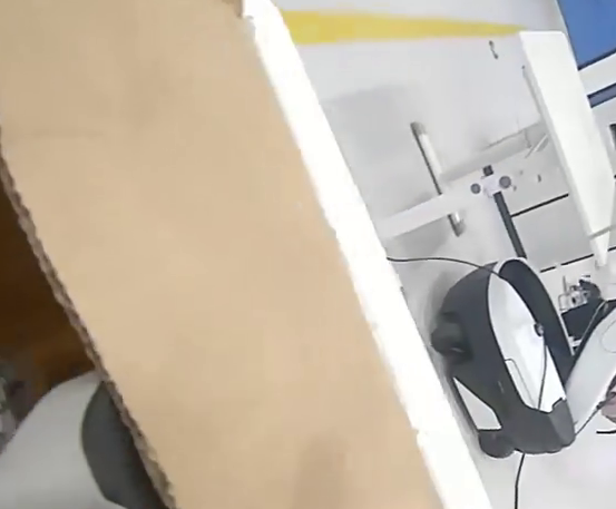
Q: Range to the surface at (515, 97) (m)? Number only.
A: 4.0
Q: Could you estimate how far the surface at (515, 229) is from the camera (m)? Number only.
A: 3.0
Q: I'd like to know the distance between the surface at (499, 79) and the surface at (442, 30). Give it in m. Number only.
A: 0.9
